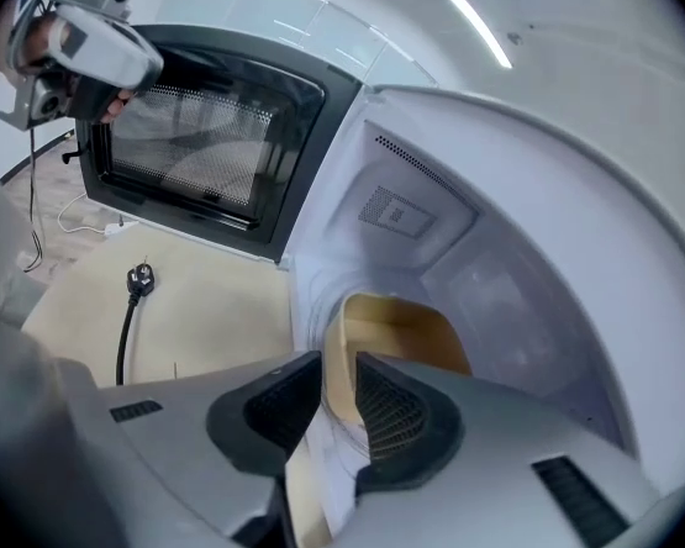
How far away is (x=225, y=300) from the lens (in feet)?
0.679

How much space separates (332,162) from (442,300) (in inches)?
11.71

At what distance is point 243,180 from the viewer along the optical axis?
178 millimetres

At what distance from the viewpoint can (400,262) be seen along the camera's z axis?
0.324m

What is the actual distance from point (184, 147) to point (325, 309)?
245 millimetres

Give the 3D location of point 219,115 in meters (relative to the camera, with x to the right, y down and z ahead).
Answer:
(-0.118, -0.149, 0.122)

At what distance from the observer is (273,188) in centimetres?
18.3

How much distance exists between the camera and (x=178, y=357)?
0.145 metres

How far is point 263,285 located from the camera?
0.246 metres

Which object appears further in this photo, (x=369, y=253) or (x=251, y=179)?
(x=369, y=253)

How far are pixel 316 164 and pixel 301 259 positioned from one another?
0.401 ft

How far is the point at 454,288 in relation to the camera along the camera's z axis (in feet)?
1.005

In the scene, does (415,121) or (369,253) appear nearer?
(415,121)

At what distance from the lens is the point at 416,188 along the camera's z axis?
20.4 cm

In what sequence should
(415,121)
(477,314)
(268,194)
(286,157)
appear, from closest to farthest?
(415,121) < (286,157) < (268,194) < (477,314)

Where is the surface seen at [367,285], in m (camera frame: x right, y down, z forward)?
(0.037, 0.018, 0.277)

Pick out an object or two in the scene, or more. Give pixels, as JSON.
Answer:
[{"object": "microwave", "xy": [505, 275]}, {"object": "yellow food container", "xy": [407, 320]}]

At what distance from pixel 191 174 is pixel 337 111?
175 millimetres
